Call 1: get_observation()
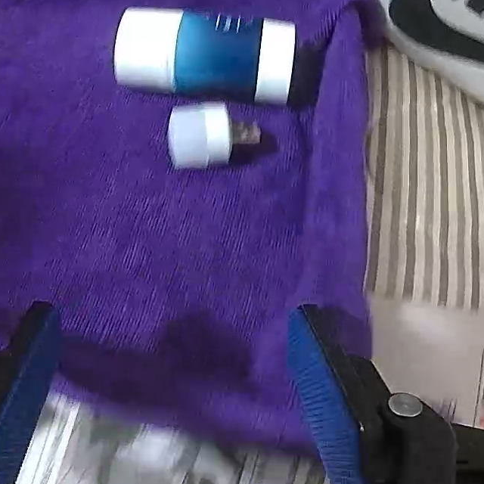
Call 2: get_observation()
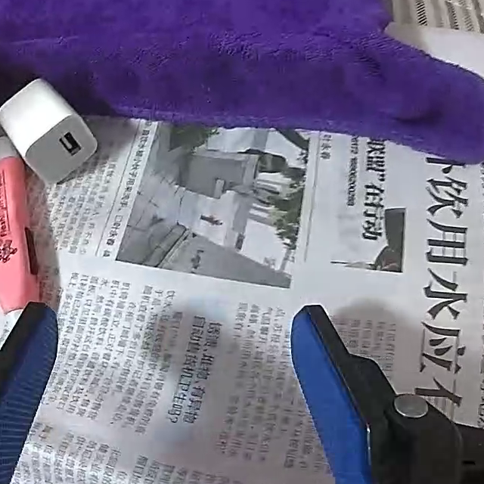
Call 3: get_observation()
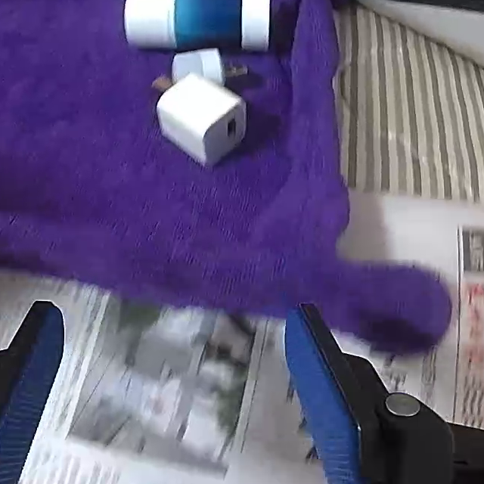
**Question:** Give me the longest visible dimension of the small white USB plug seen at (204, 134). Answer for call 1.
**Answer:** Around 0.037 metres.

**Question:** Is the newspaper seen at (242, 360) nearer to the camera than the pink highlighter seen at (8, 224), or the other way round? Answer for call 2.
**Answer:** The newspaper.

